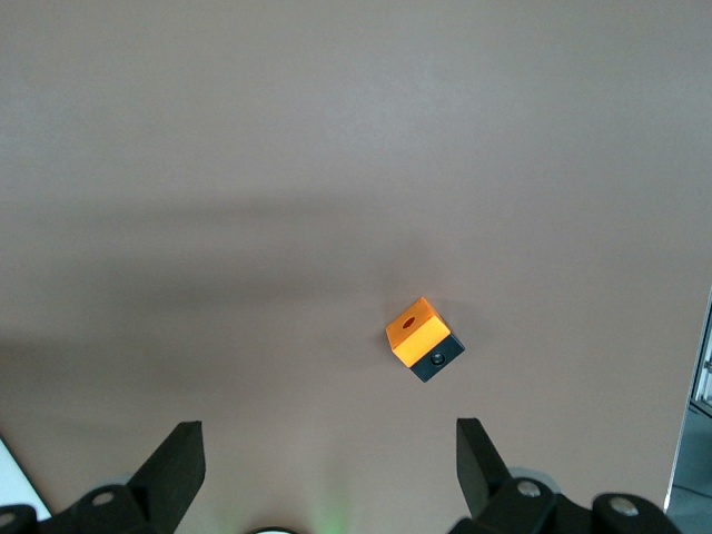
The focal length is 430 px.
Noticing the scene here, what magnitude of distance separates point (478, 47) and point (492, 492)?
1.771 ft

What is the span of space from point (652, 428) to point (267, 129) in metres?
0.75

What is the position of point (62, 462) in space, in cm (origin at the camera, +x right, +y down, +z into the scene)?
(-44.7, 29.3, 64.5)

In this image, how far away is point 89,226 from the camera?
1.817ft

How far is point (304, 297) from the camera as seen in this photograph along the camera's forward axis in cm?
59.8

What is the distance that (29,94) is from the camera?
508mm

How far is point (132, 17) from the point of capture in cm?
49.4

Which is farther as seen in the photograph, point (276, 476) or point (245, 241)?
point (276, 476)

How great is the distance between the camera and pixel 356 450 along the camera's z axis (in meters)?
0.67

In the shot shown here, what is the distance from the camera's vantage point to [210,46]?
0.51 m

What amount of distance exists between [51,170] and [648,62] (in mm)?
763

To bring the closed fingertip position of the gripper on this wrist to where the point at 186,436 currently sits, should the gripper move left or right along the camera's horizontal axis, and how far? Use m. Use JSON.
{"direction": "left", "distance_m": 0.047}

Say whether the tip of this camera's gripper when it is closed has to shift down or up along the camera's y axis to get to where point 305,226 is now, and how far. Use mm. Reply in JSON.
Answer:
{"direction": "up", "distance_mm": 116}

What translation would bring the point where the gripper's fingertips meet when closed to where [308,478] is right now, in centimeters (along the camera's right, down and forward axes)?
(-6.9, 27.5, 51.8)

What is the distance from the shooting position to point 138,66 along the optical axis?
0.51m

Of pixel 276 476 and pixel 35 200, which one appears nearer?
pixel 35 200

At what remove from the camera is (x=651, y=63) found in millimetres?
541

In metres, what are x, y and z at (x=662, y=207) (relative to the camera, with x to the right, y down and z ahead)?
(0.423, -0.085, 0.594)

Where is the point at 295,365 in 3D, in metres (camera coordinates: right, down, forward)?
(-0.092, 0.140, 0.625)

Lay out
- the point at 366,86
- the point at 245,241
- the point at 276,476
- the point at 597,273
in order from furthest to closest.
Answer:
the point at 276,476
the point at 597,273
the point at 245,241
the point at 366,86

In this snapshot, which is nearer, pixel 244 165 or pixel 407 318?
pixel 244 165

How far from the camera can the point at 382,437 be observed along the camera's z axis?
668 millimetres

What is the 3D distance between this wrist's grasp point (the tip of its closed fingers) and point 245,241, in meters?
0.44

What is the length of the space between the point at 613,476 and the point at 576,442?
0.340ft

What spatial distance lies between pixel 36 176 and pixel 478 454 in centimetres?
62.4

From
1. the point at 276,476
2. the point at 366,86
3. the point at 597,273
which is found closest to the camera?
the point at 366,86

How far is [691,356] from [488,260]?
371 mm
